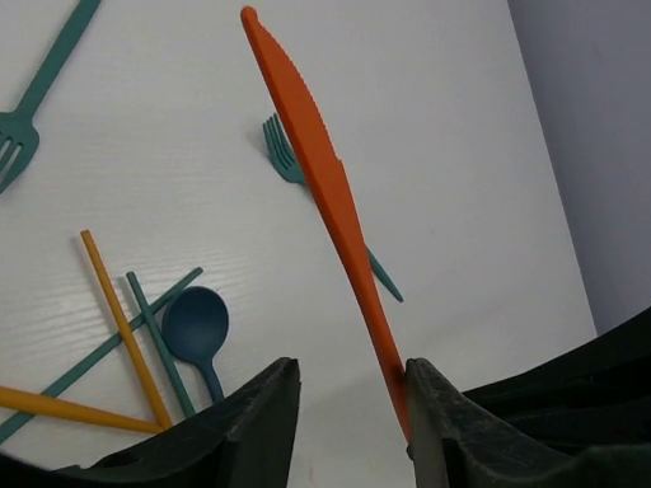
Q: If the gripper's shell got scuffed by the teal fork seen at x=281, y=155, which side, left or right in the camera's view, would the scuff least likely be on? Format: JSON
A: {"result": "right"}
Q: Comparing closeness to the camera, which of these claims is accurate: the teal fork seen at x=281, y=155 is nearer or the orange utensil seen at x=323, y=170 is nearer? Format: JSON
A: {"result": "the orange utensil is nearer"}
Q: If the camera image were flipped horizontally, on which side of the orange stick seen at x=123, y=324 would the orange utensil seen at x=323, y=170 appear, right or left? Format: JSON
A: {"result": "left"}
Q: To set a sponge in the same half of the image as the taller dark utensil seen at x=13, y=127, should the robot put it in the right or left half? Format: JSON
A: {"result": "left"}
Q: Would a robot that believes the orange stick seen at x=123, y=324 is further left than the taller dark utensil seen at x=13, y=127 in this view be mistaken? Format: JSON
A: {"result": "yes"}
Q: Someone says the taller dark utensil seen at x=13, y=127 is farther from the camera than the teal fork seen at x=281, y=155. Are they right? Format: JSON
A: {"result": "no"}
